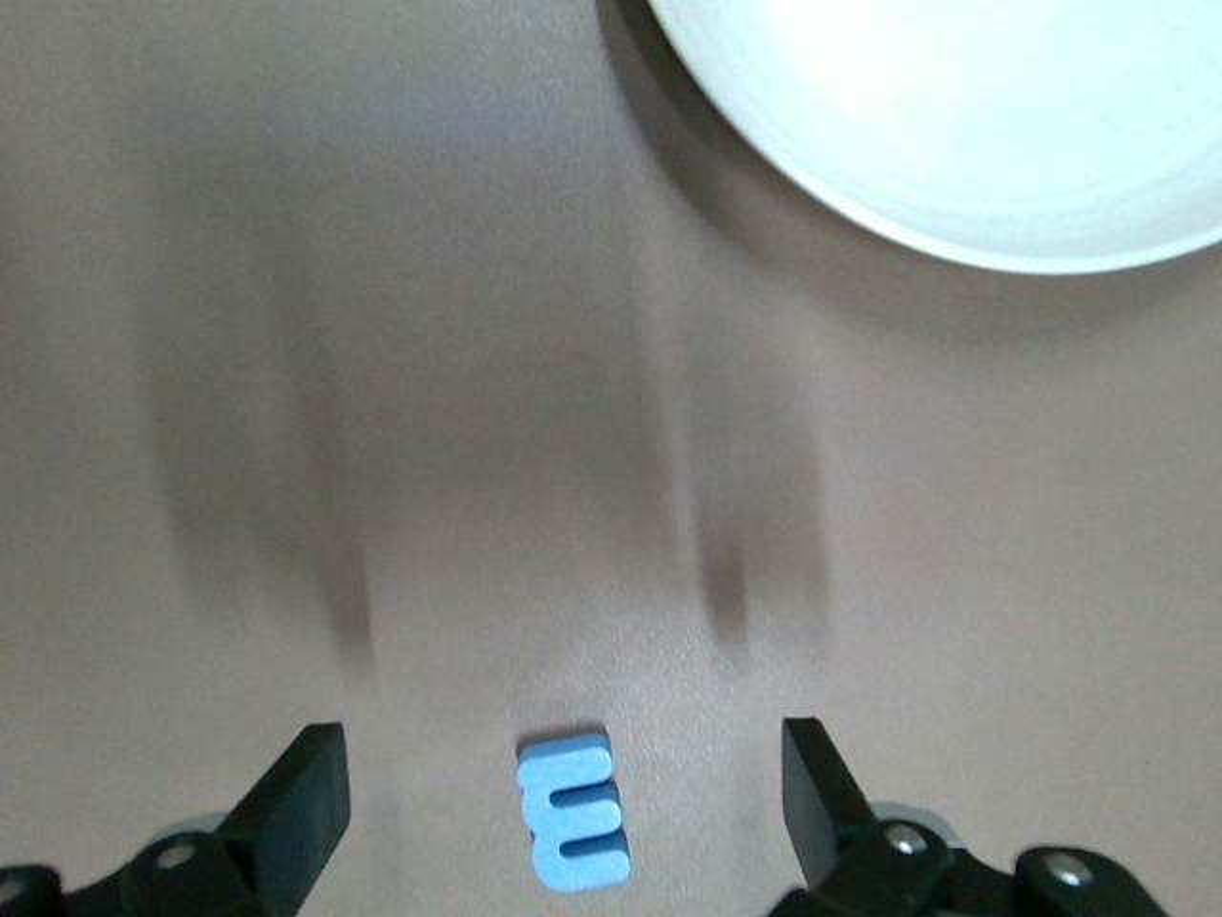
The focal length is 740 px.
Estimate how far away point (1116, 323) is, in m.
0.188
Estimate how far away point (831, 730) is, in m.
0.192
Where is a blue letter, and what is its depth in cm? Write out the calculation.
Position in the image: (569, 822)
Opposite edges: (524, 820), (619, 805)
Size in pixels = sqrt((619 - 524)^2 + (820 - 805)^2) = 96 px
Physical size ≈ 2.3 cm
Distance from the camera = focal length * physical size / size in pixels = 740 * 2.3 / 96 = 17.7 cm
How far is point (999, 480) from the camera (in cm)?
18.9
